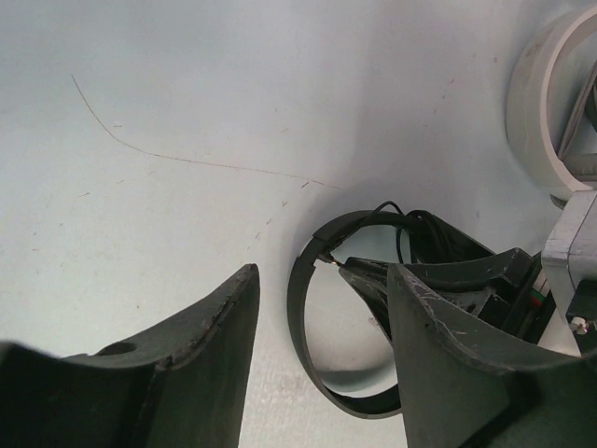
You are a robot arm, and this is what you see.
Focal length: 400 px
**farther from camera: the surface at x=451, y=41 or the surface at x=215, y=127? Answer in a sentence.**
The surface at x=451, y=41, it's more distant.

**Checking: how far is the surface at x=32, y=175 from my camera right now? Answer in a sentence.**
The camera is 20.2 centimetres from the surface at x=32, y=175.

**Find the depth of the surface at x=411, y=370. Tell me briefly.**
Approximately 10.5 centimetres.

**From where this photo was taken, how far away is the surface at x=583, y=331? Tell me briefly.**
12.7 centimetres or so.

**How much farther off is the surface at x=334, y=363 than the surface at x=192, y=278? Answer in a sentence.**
Depth difference is 5.7 centimetres.

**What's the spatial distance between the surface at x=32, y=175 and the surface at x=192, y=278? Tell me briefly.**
9.5 centimetres

